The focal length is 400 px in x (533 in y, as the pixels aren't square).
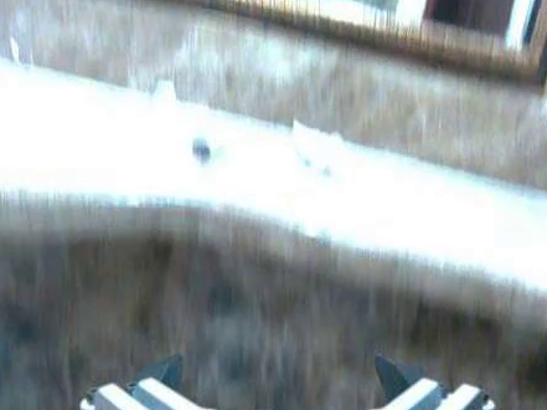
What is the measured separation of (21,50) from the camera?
2.514 ft

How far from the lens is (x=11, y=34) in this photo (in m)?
0.763

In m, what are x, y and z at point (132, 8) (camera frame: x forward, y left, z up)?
(0.738, 0.258, 0.266)

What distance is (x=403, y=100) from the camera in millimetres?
738

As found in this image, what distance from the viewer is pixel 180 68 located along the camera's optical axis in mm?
754

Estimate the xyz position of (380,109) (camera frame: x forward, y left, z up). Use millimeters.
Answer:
(744, -190, 127)

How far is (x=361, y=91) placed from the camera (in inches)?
29.16

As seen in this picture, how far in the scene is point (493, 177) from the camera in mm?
739

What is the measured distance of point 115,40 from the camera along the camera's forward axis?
0.752 m

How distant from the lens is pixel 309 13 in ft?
2.292

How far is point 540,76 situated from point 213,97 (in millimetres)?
567

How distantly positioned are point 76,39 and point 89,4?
56mm

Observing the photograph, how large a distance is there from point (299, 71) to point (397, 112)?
0.184 metres

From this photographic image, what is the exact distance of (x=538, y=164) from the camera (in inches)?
29.13

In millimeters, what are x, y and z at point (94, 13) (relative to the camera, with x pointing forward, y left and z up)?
(745, 330, 264)

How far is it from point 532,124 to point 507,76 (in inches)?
3.14

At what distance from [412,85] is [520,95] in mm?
183
